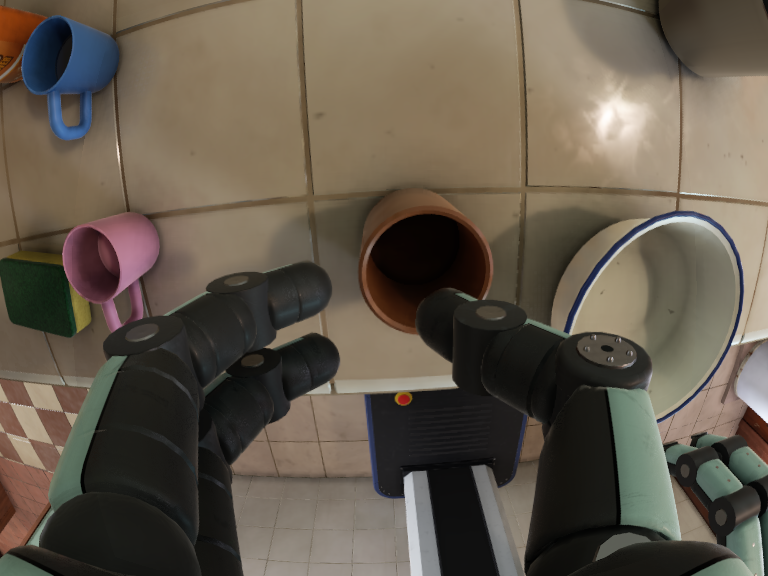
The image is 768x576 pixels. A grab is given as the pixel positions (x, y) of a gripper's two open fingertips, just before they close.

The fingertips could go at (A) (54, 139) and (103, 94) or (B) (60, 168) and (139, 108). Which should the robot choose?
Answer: A

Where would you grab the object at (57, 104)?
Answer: [[40, 105], [121, 46]]

